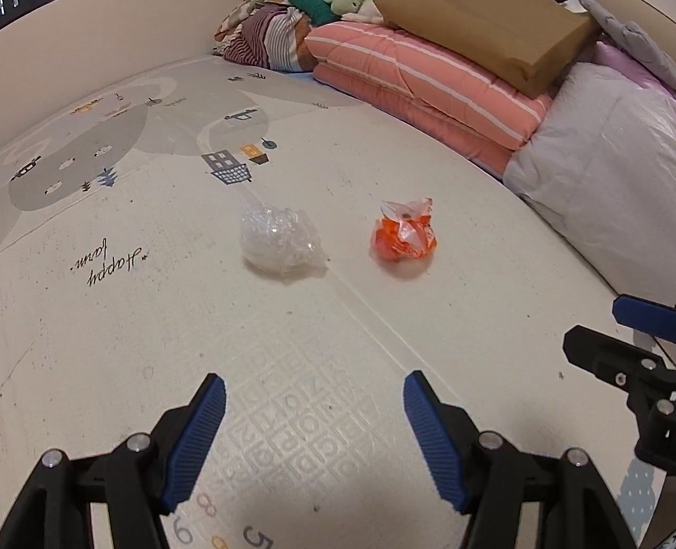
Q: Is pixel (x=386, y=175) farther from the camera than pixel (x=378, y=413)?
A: yes
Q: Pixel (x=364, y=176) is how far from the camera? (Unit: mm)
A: Roughly 467 millimeters from the viewpoint.
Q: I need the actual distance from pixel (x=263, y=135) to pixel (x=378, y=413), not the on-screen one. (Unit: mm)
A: It's about 476 millimeters.
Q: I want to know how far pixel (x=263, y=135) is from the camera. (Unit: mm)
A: That's 517 millimeters.
